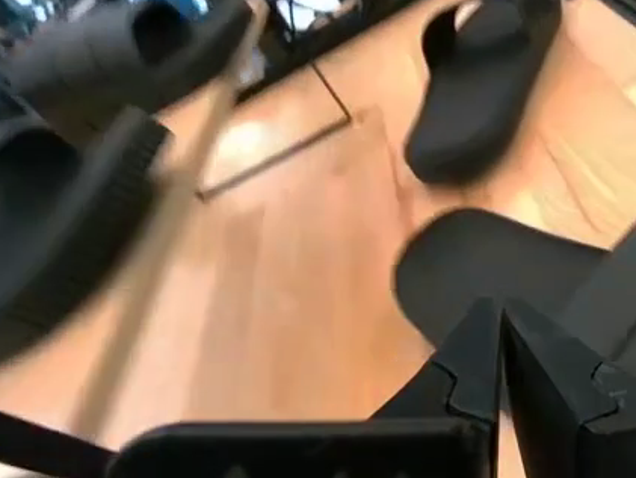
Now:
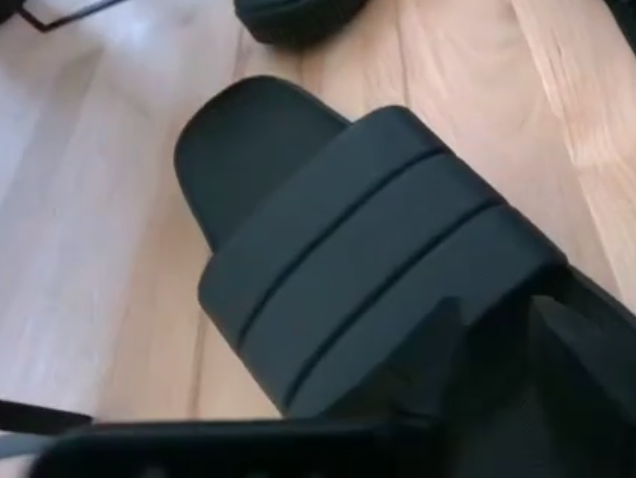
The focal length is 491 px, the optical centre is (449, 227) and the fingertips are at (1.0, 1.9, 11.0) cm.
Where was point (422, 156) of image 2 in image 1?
out of view
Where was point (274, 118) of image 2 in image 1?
[486, 242]
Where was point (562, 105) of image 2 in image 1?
out of view
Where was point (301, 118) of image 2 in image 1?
[515, 240]
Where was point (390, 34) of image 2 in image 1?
[545, 160]
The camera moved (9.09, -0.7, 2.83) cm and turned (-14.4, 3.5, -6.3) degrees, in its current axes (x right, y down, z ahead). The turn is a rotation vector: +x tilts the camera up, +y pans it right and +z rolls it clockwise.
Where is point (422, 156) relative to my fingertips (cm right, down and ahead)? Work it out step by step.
Same point in image 1: out of view, so can't triangulate
Depth ≈ 14.7 cm
Right of the camera = (x - centre x) * depth / focal length = (422 - 449) * 14.7 / 491 = -0.8 cm
Down from the camera = (y - centre y) * depth / focal length = (156 - 227) * 14.7 / 491 = -2.1 cm
Offset = (right, down, depth) - fingertips = (-0.8, -2.1, 14.7) - (1.0, 1.9, 11.0) = (-1.8, -4.0, 3.7) cm
Between the fingers? no
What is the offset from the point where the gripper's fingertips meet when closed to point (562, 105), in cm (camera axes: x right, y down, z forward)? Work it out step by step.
Same point in image 1: out of view, so can't triangulate
Depth ≈ 22.9 cm
Right of the camera = (x - centre x) * depth / focal length = (562 - 449) * 22.9 / 491 = 5.3 cm
Down from the camera = (y - centre y) * depth / focal length = (105 - 227) * 22.9 / 491 = -5.7 cm
Offset = (right, down, depth) - fingertips = (5.3, -5.7, 22.9) - (1.0, 1.9, 11.0) = (4.3, -7.6, 11.9) cm
Between the fingers? no
